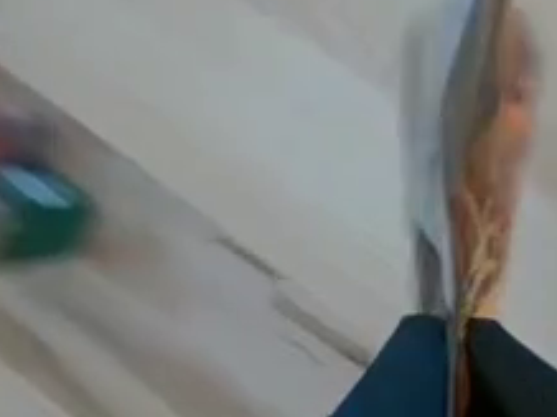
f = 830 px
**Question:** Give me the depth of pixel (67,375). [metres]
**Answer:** 0.534 m.

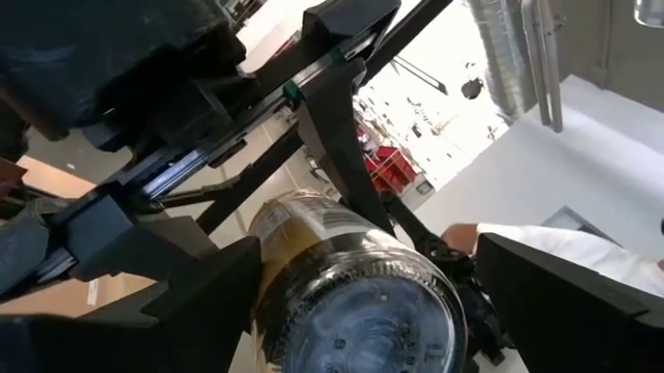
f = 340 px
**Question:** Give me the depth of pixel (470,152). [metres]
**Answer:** 3.710 m.

